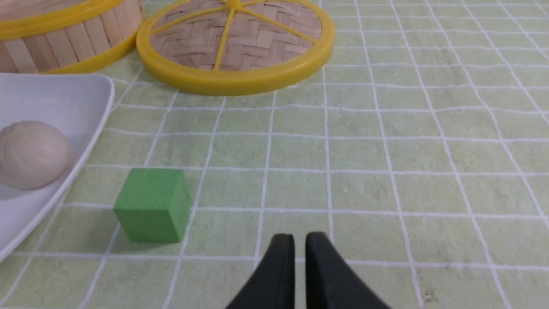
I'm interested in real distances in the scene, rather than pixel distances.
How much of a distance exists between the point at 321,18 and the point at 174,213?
0.304 metres

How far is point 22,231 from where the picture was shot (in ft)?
0.765

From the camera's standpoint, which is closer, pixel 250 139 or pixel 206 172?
pixel 206 172

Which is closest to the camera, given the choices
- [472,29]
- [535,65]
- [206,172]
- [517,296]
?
[517,296]

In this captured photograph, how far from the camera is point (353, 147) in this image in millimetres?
314

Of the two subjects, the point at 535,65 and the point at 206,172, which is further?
the point at 535,65

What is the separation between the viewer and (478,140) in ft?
1.036

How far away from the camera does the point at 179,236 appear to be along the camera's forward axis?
25.0cm

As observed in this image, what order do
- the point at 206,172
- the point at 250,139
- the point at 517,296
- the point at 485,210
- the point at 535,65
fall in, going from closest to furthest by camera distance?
the point at 517,296
the point at 485,210
the point at 206,172
the point at 250,139
the point at 535,65

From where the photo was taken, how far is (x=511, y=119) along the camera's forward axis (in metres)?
0.334

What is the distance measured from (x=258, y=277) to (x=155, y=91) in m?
0.330

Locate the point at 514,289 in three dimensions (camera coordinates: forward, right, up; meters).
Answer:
(0.223, 0.132, -0.073)

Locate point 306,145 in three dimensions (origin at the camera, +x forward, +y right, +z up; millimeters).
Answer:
(318, 20, 13)

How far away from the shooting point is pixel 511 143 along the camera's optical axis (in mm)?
311

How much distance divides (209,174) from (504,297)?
0.208 metres

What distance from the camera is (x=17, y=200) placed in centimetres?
27.4

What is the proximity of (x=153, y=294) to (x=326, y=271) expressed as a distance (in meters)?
0.169

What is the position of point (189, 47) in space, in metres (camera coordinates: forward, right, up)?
(0.393, -0.094, 0.115)

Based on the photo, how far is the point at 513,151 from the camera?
0.305 m

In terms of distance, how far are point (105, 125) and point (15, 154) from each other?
91 mm

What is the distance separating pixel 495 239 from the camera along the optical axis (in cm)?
24.7

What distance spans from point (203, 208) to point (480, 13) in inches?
16.62

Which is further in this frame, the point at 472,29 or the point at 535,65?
the point at 472,29
